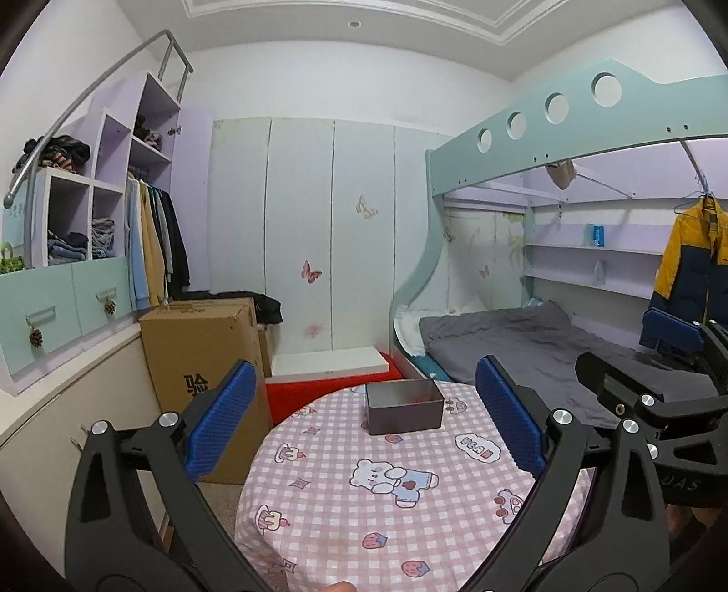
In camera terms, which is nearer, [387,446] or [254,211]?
[387,446]

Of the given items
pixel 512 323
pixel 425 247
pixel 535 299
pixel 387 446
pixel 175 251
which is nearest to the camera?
pixel 387 446

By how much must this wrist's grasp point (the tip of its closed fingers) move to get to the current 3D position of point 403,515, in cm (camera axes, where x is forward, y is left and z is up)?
(14.8, -5.1, -28.0)

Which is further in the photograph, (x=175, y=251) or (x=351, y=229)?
(x=351, y=229)

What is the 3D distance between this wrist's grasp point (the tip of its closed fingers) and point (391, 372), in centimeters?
144.7

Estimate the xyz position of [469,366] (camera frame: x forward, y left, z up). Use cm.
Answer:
(116.4, -46.5, -38.4)

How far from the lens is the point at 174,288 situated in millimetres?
1225

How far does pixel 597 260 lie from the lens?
4.348 feet

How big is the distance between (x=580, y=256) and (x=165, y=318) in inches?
88.95

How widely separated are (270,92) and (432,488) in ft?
6.631

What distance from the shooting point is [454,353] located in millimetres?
1309

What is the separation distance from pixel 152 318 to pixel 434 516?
1.060 metres

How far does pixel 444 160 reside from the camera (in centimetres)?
151.7

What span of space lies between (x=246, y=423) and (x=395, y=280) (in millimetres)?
1204

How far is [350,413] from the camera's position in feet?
1.784

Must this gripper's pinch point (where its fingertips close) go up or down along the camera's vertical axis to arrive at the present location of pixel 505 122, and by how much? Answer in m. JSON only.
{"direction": "up", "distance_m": 0.710}

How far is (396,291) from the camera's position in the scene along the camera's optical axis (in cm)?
178.9

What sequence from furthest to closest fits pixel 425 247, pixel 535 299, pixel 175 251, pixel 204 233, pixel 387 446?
pixel 535 299 → pixel 425 247 → pixel 204 233 → pixel 175 251 → pixel 387 446

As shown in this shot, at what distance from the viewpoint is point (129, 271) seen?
867 millimetres

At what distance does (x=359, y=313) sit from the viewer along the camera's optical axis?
175.3 centimetres

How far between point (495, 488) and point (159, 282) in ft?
4.499

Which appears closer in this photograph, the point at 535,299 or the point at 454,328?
the point at 454,328

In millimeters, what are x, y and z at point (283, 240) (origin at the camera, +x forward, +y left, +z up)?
(1588, 480, 236)

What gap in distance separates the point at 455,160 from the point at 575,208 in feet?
3.195

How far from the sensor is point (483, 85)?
180.7 cm

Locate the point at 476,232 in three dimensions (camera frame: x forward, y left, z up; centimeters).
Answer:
(187.3, -78.4, 33.9)

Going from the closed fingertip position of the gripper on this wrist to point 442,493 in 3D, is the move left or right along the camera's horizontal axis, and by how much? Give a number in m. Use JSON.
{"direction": "right", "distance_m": 0.112}
